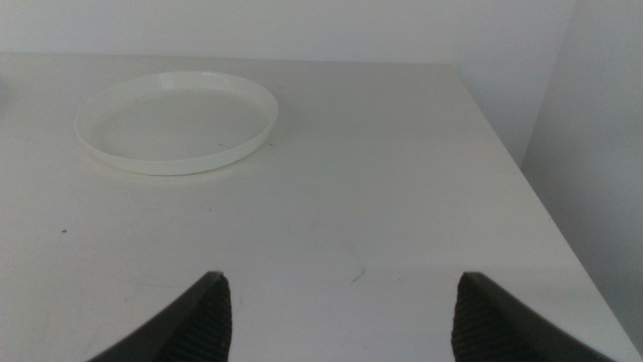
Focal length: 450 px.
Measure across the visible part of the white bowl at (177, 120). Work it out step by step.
Actual size ~ 18.6 cm
Opposite edges: (75, 127), (275, 118)
Apparent size = sqrt((275 - 75)**2 + (127 - 118)**2) = 200 px
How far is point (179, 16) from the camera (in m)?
0.578
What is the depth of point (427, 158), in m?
0.427
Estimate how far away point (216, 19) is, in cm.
58.0
